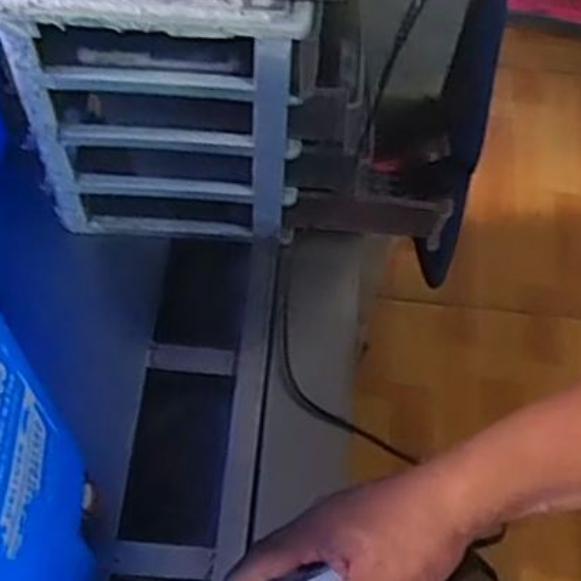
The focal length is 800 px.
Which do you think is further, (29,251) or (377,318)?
(377,318)

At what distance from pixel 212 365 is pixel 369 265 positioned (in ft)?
2.615

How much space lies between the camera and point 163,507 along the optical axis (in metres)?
0.734

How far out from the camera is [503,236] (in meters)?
1.621

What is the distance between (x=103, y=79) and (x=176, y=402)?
11.05 inches

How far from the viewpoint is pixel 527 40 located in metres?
1.857

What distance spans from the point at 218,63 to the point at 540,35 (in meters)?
1.464

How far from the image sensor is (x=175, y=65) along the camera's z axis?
23.88 inches

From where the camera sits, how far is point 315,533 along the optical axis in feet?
1.322

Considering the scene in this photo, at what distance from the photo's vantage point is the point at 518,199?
5.437 feet

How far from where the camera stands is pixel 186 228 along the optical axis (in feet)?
2.529

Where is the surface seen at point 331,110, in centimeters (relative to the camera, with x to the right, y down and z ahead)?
(3.4, -14.6, 66.5)

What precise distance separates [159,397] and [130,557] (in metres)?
0.147

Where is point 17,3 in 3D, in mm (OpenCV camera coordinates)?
(-182, -191, 559)

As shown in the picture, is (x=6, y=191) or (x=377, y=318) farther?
(x=377, y=318)

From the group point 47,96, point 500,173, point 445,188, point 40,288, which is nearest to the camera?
point 47,96

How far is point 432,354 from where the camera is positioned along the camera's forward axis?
1445 mm

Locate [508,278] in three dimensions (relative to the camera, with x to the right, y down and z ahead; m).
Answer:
(0.426, -0.023, 1.562)

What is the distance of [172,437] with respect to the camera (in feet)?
2.382

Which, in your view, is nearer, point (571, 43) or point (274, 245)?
point (274, 245)

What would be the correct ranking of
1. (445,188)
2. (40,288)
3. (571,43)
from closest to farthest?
(40,288), (445,188), (571,43)

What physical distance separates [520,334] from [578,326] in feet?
0.391

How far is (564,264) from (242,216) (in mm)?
1034
